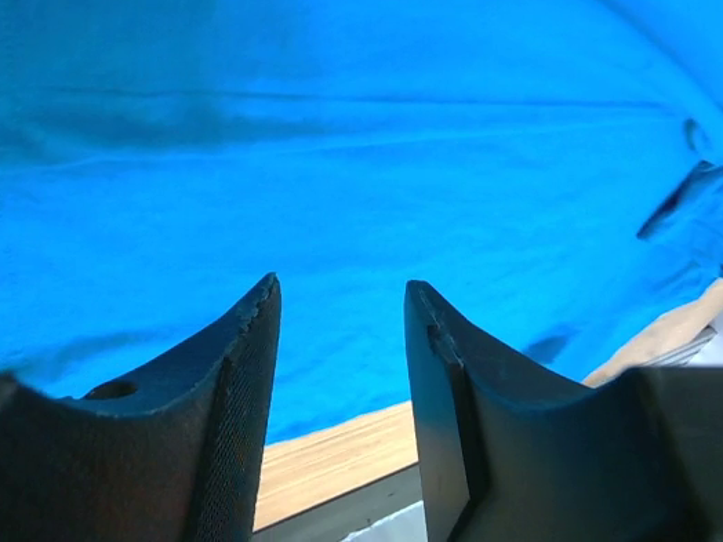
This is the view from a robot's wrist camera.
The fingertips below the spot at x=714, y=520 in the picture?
no
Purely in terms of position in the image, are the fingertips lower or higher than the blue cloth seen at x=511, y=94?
lower
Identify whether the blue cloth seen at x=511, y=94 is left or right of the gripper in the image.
right
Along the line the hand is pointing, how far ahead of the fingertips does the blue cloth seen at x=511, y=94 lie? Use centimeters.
10.1
